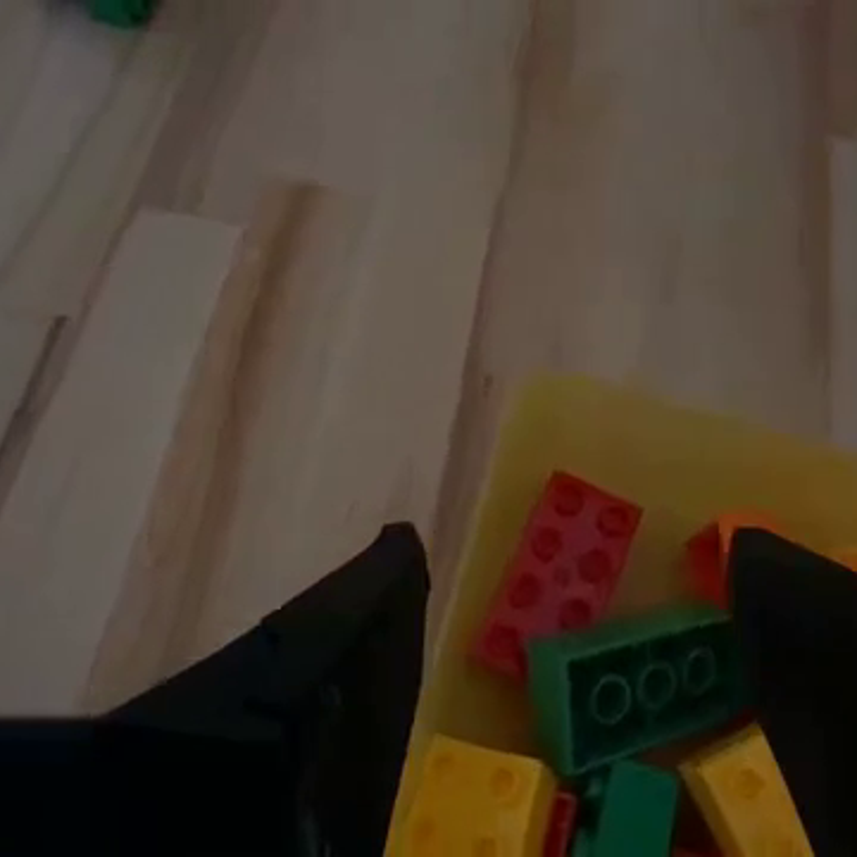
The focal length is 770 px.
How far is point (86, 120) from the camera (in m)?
0.305
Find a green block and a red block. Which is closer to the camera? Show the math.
Green block: at (634, 686), depth: about 20.9 cm
Red block: at (558, 560), depth: about 23.3 cm
Comparison: 20.9 < 23.3
Closer: green block
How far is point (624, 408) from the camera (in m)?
0.282
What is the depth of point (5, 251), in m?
0.281
